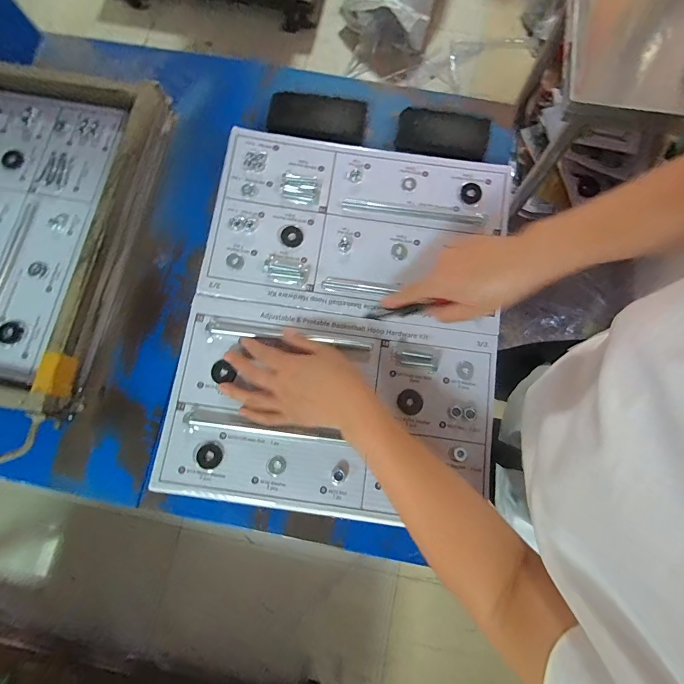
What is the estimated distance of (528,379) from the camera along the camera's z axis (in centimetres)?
50.1

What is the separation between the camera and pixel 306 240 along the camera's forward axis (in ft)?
1.596

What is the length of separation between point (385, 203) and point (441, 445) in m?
0.333

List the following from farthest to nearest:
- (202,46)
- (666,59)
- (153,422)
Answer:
1. (202,46)
2. (666,59)
3. (153,422)

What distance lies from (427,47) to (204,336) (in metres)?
2.084

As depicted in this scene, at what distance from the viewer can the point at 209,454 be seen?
439 millimetres

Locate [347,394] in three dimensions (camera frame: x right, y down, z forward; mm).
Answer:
(8, 59, 388)

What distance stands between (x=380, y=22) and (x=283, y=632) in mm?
2741

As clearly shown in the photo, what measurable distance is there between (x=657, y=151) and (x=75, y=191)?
4.767ft

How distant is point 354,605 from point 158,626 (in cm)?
72.8

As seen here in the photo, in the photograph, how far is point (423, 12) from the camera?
169.2 centimetres

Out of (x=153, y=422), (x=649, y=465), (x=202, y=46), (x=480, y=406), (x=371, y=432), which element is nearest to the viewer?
(x=649, y=465)

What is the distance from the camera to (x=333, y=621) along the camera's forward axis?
1.373m

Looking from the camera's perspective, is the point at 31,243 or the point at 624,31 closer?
the point at 31,243

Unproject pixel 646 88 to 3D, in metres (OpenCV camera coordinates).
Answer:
(1.118, -0.928, 1.233)

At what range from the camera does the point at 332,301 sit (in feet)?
1.544

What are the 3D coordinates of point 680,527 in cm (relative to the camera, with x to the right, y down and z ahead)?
(18.0, 9.8, 17.8)

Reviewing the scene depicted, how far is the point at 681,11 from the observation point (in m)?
1.020

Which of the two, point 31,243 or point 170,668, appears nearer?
point 31,243

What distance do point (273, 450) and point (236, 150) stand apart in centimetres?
41.5

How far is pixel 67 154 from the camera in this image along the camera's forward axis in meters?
0.528

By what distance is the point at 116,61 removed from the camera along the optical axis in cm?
61.9

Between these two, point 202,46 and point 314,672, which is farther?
point 202,46
